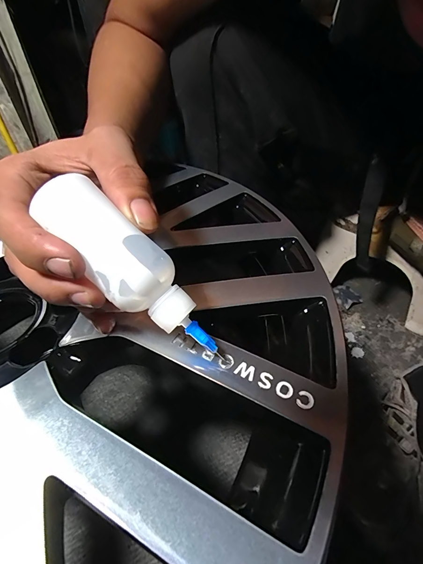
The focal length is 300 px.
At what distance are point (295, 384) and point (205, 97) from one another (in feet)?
1.008

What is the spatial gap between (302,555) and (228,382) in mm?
62

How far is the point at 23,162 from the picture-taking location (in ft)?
0.499

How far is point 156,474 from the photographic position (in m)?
0.111

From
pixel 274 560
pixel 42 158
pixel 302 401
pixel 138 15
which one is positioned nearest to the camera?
pixel 274 560

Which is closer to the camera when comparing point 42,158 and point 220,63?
point 42,158

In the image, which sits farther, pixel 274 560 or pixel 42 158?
pixel 42 158

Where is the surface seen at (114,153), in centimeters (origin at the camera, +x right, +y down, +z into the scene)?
(-5.0, -6.6, 15.1)

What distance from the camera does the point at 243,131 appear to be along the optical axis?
1.115 feet

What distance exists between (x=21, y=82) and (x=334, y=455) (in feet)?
1.916

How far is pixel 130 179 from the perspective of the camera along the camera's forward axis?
0.144 meters

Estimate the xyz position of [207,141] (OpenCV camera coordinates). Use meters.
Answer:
(-0.005, -0.166, 0.351)

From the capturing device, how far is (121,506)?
0.105 m

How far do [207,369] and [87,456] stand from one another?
0.195 feet

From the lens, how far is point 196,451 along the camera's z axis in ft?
1.014

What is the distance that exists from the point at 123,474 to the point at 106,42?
37.2 centimetres

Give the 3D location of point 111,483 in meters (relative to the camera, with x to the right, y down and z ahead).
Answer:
(-0.037, 0.075, 0.109)

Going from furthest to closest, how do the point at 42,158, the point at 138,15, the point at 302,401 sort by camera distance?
the point at 138,15 > the point at 42,158 > the point at 302,401

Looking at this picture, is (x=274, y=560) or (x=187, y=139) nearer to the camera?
(x=274, y=560)

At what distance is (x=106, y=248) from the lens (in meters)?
0.127

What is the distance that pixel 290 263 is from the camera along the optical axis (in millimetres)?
219

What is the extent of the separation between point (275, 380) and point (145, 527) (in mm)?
73

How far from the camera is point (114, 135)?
158mm
